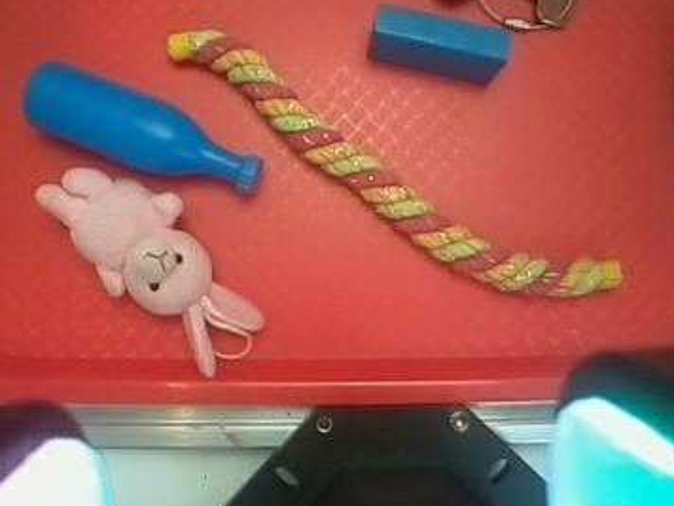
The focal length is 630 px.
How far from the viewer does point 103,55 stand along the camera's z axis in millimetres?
294

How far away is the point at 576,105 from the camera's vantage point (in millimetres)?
297

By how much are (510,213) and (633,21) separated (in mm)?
116

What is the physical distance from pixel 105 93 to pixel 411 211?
14.3 centimetres

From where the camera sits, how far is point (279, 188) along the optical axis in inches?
11.46

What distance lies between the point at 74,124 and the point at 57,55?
52 millimetres

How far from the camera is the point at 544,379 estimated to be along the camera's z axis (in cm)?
27.6

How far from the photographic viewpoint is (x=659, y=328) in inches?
11.47

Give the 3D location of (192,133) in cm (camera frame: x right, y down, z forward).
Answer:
(-6.2, -5.1, 26.6)

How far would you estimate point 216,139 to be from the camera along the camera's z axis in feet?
0.958

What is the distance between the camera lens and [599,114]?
11.68 inches

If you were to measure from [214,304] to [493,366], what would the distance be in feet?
0.418

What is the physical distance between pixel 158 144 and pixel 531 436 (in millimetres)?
211

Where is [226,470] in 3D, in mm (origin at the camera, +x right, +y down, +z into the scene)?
(-51, 100, 289)

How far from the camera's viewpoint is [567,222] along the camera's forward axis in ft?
0.963

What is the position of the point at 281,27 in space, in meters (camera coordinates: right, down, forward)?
(-0.027, -0.109, 0.296)

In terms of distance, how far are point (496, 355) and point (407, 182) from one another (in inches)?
3.53

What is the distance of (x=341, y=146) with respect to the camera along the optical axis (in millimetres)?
279
